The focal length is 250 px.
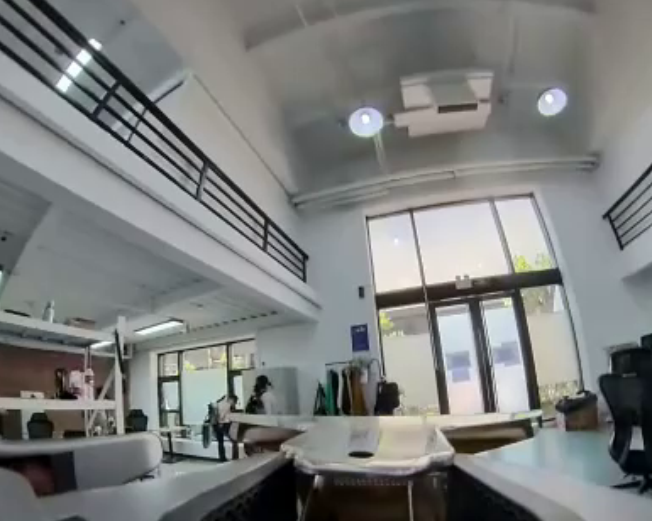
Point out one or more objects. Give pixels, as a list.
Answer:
- clip (370, 508)

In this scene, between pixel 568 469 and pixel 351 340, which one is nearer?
pixel 568 469

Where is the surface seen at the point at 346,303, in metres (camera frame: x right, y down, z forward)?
(0.342, 0.735, 4.333)

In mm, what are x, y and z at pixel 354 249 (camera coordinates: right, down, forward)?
(523, -211, 4738)

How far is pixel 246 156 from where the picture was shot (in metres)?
4.03

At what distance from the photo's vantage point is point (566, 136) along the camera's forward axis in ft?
12.81

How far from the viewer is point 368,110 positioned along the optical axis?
3.72m

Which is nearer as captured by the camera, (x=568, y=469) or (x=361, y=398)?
(x=568, y=469)

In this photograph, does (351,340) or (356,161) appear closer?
(351,340)

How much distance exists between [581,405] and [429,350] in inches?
102.50

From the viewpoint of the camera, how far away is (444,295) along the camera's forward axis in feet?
13.33

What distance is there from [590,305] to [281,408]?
212.78 inches

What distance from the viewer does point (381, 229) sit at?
5.03 m

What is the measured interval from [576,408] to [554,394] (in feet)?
1.86

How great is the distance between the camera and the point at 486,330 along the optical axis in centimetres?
358.8

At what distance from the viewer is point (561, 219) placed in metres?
3.58

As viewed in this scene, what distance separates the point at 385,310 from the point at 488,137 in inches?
160.03

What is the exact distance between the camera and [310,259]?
195.16 inches
